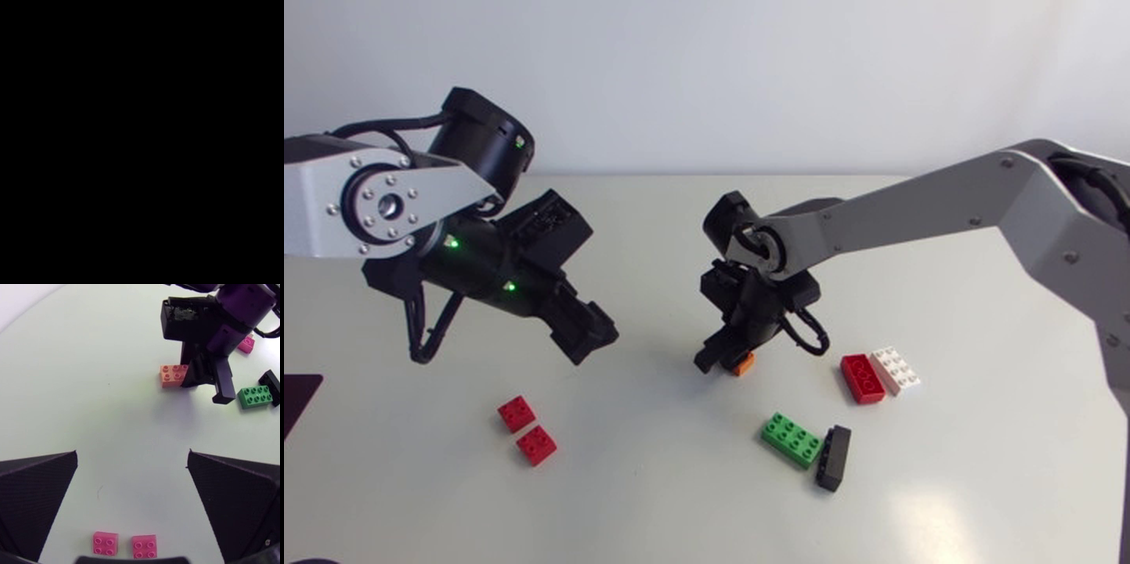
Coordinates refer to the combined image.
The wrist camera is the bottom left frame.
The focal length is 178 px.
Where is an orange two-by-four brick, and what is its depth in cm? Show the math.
Position in the image: (172, 375)
Edge pixels: (174, 364), (174, 386)
Size in pixels = 386 - 364 = 22 px
True size ≈ 3.6 cm
Distance from the camera = focal length * true size / size in pixels = 178 * 3.6 / 22 = 29.1 cm
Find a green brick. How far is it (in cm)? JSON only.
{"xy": [254, 397], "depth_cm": 24.6}
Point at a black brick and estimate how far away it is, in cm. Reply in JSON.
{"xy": [272, 386], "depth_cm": 24.1}
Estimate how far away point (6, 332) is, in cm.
41.9
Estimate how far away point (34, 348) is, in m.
0.36
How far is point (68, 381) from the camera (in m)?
0.31
